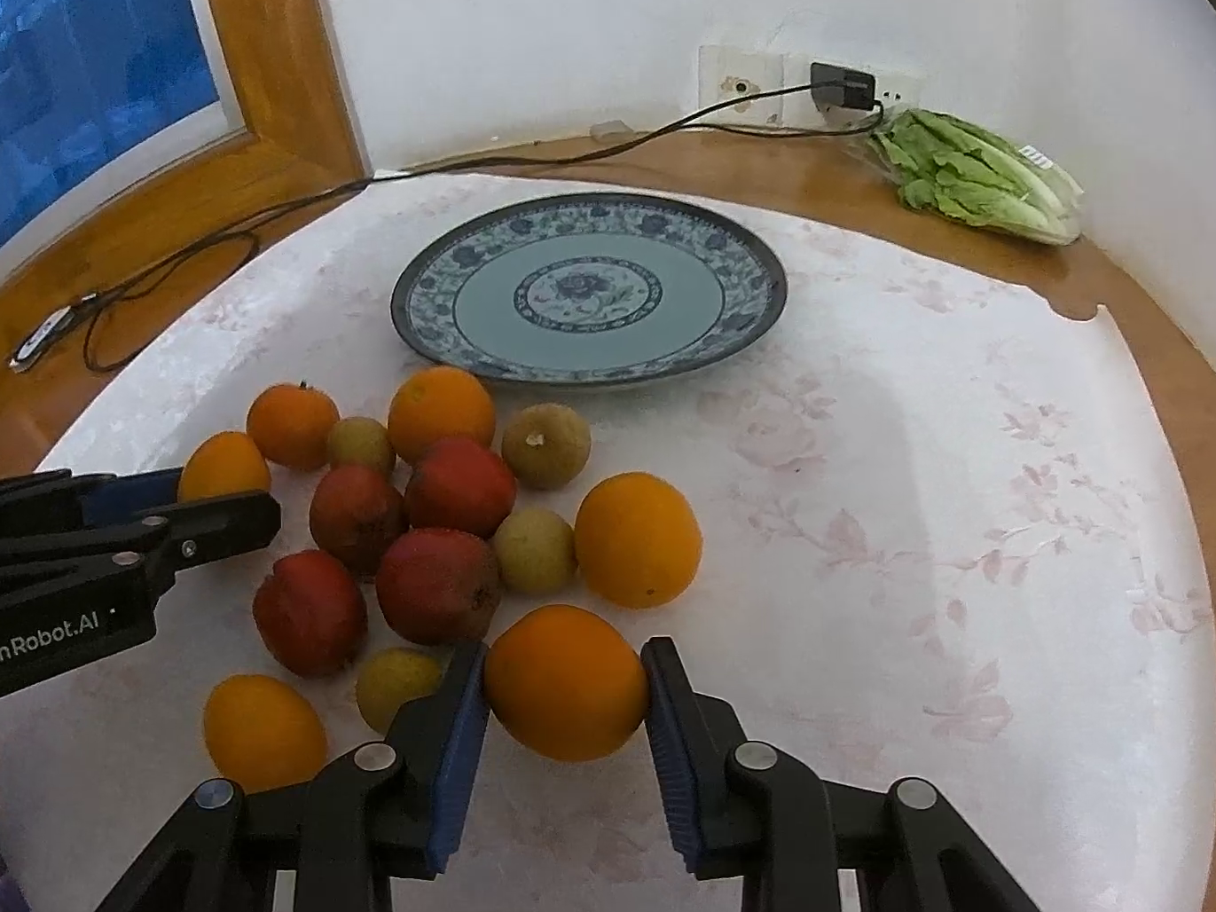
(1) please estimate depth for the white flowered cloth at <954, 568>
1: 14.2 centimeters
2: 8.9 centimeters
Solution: 1: 14.2 centimeters
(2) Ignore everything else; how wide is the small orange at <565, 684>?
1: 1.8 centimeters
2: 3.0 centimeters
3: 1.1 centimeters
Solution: 2: 3.0 centimeters
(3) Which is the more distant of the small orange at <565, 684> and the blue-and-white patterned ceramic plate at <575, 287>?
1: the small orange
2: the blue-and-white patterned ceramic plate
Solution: 2: the blue-and-white patterned ceramic plate
